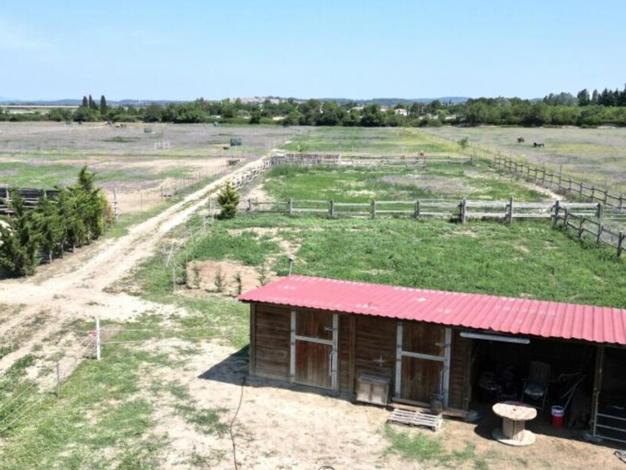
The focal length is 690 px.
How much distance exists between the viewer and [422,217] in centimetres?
3656

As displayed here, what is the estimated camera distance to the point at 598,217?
34728 millimetres

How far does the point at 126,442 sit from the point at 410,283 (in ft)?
44.7

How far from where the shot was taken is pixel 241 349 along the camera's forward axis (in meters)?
19.0

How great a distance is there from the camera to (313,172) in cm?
6072

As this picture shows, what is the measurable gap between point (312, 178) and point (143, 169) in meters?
18.2

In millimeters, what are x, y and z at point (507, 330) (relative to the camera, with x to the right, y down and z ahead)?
(4012, 1978, 14458)

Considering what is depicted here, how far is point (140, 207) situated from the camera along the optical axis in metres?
42.1

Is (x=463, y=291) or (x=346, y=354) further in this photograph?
(x=463, y=291)

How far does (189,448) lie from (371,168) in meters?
52.7

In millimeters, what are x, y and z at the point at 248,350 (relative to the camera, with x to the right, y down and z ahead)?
(-1795, 3196, 19016)

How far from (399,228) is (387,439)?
20.5 metres

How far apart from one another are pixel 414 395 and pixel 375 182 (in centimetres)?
3906

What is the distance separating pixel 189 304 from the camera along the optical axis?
75.8ft

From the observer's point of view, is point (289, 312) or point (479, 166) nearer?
point (289, 312)

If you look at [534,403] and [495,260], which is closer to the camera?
[534,403]

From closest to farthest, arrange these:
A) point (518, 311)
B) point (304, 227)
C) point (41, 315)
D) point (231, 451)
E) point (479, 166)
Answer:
1. point (231, 451)
2. point (518, 311)
3. point (41, 315)
4. point (304, 227)
5. point (479, 166)

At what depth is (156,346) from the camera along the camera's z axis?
19.2 m

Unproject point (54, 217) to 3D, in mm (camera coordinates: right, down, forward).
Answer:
(-10681, -704, 28272)

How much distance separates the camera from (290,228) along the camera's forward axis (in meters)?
33.3

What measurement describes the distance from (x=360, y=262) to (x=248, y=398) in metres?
12.4

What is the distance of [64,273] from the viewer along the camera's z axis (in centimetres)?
2697

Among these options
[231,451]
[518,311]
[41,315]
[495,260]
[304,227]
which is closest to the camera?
[231,451]
